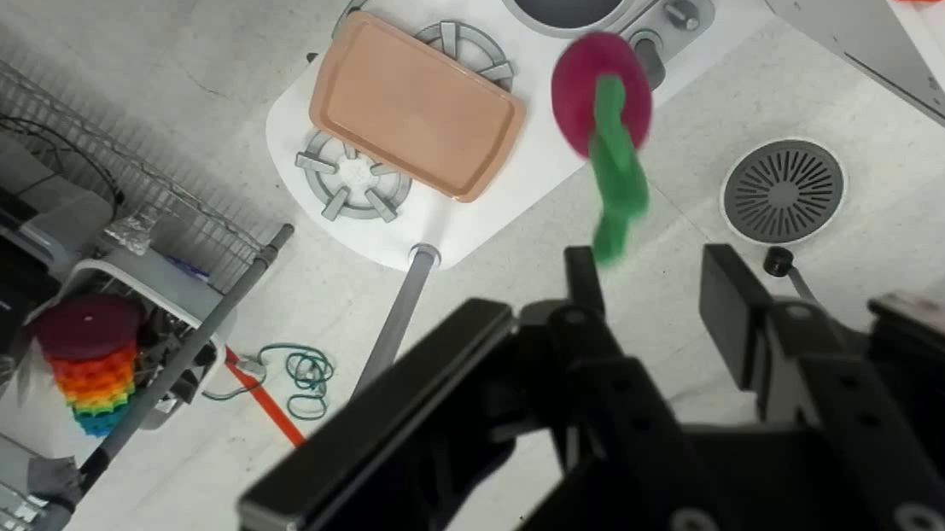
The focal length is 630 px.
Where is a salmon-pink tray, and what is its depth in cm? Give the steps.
Position in the image: (417, 105)
Endpoints: (323, 59), (505, 161)
Apparent size = √((505 − 323)² + (161 − 59)²) = 209 px
True size ≈ 22.7 cm
Distance = focal length × true size ÷ apparent size = 630 × 22.7 ÷ 209 = 68.4 cm
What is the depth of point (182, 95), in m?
1.209
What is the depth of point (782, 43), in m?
1.074
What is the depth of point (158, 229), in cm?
128.8
